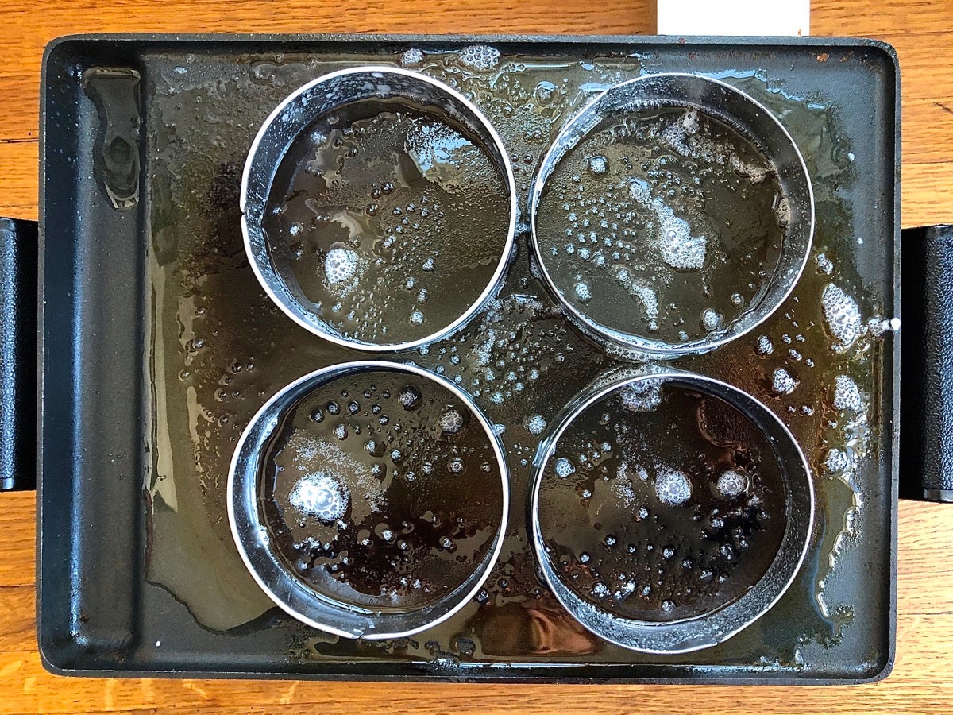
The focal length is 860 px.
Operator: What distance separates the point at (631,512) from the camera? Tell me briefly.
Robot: Looks like 303 mm.
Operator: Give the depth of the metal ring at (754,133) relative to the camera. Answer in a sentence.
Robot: It's 297 mm away.
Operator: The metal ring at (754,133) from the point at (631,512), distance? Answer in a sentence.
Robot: My estimate is 139 mm.
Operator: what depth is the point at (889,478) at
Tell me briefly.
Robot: Looks like 296 mm.
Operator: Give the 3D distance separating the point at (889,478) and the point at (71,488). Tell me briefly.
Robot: approx 283 mm
